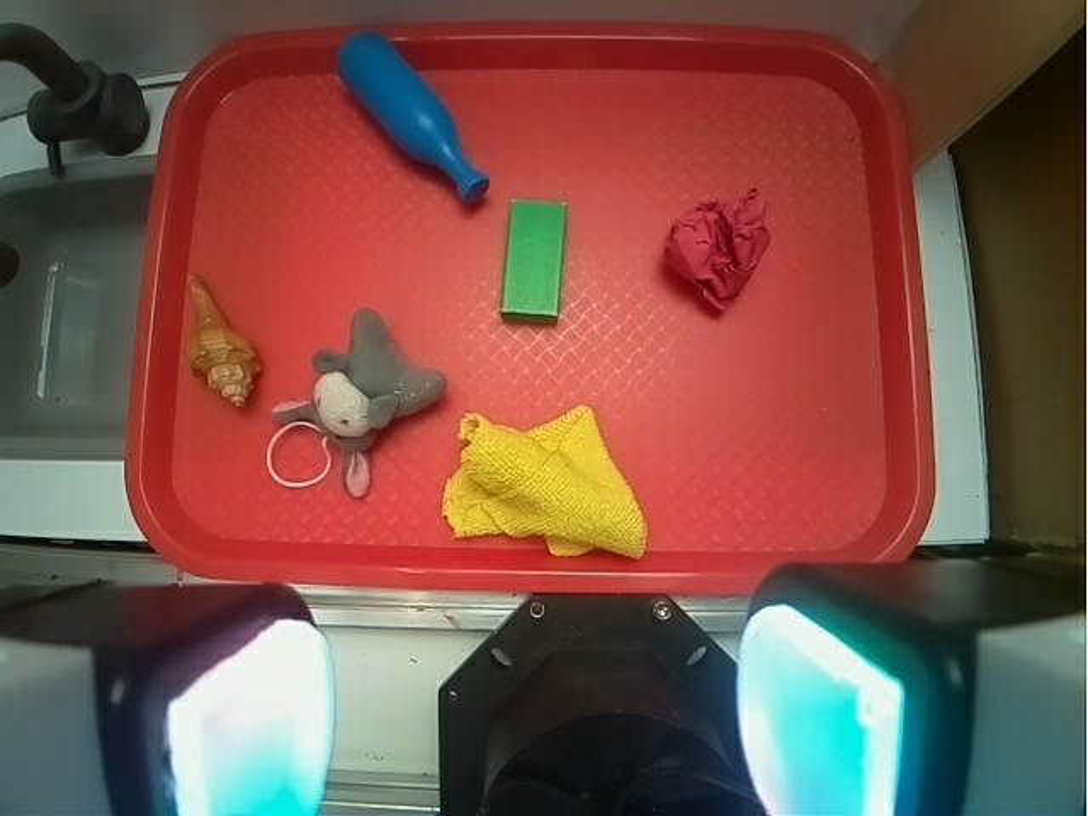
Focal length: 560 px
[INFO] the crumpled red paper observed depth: 27.2 cm
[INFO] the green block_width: 3.0 cm
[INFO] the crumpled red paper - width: 5.1 cm
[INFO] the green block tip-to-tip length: 6.3 cm
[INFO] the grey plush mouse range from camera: 26.2 cm
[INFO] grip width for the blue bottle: 3.3 cm
